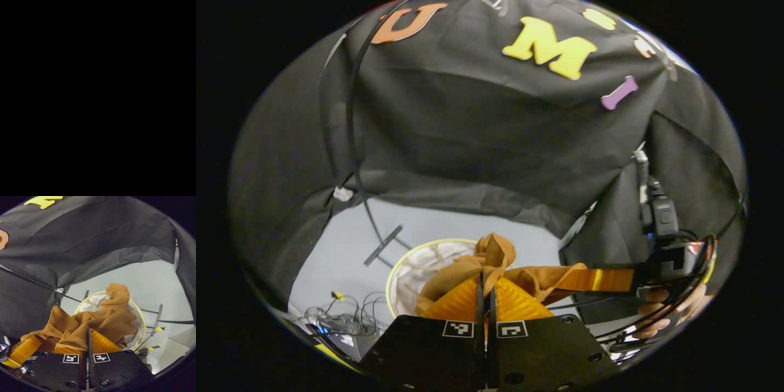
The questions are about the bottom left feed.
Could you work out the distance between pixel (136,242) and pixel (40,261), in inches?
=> About 42.4 in
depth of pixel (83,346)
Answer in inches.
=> About 3.3 in
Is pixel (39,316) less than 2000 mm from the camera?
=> Yep
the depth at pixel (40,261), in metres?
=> About 0.727 m
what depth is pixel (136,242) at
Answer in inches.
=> About 29.0 in
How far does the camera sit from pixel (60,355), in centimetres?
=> About 5.5 cm
